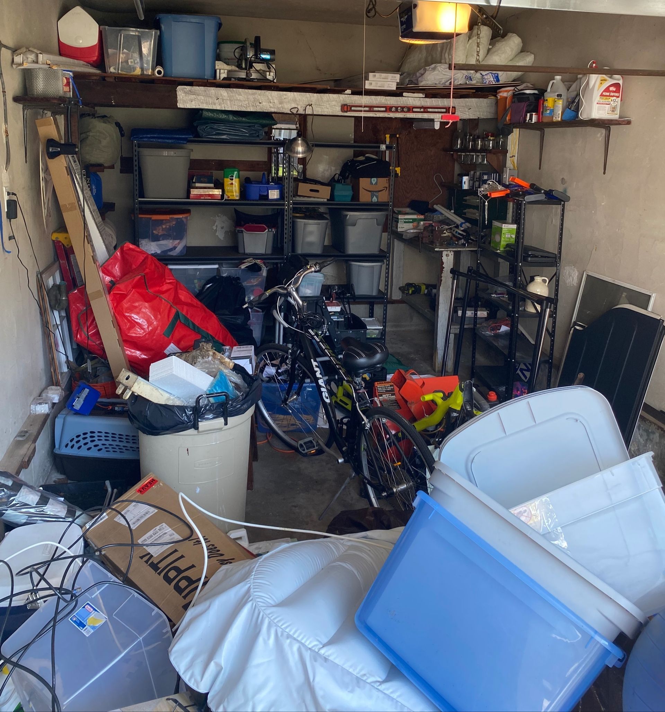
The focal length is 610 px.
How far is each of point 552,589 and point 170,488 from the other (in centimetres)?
146

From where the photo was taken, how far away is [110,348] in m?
3.04

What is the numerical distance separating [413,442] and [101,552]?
1246mm

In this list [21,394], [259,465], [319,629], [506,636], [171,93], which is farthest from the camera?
[171,93]

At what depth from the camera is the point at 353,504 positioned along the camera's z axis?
9.71ft

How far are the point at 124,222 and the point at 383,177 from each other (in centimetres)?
209

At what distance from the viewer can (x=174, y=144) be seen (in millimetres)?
4320

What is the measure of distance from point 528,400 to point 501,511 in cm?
46

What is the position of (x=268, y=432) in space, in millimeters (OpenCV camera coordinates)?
(-378, 457, 3648)

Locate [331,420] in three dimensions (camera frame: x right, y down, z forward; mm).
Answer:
(-4, 311, 2984)

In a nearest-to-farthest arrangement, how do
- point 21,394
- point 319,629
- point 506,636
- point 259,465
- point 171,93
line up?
point 506,636, point 319,629, point 21,394, point 259,465, point 171,93

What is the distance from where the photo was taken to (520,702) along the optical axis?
1.01 meters

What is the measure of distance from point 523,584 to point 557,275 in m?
2.87

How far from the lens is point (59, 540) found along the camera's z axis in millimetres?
1802

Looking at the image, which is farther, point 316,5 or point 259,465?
point 316,5

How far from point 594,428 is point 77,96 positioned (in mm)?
3210

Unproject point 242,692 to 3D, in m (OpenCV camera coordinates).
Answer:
(-0.17, 0.65, 1.18)

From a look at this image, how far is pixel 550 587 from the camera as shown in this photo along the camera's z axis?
1037 mm

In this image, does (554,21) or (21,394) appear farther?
(554,21)

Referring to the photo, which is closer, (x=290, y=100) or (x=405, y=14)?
(x=405, y=14)

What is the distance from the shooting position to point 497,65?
3150mm

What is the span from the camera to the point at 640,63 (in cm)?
312

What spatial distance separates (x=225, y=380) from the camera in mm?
2420
